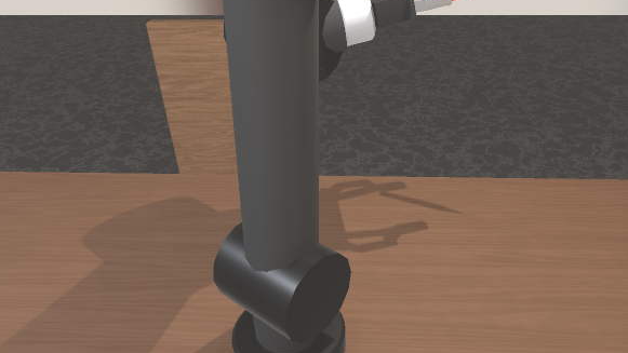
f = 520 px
Let me know the depth of the point at 314,341. Answer in m. Answer: 0.611 m.
Let me know the depth of the point at 512,143. Answer in m. Answer: 2.367 m.
Let me know the depth of the point at 326,339. Answer in m. Answer: 0.613 m.
Let me know the depth of the point at 251,339. Answer in m. Answer: 0.622 m.
Let me know the depth of the point at 98,187. Answer in m. Answer: 1.005 m.
Let me know the depth of the point at 576,132. Answer in m. Answer: 2.427 m.
Depth of the point at 216,327 from the viewer (m)? Answer: 0.688 m.
